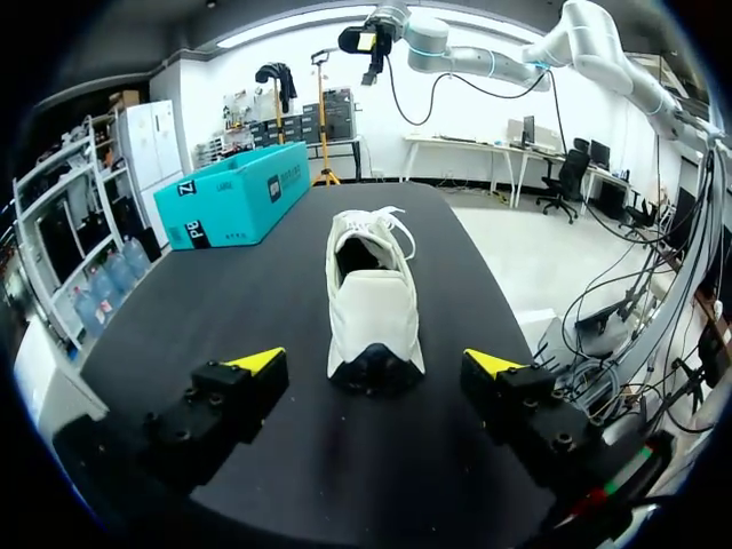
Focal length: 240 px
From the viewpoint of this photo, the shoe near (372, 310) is 15 centimeters away.
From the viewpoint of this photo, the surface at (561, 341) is 69 centimeters away.
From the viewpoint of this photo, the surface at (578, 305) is 73 centimeters away.
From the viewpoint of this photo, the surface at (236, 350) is 24 centimeters away.
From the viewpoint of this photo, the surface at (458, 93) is 241 centimeters away.
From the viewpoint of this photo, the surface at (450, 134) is 274 centimeters away.
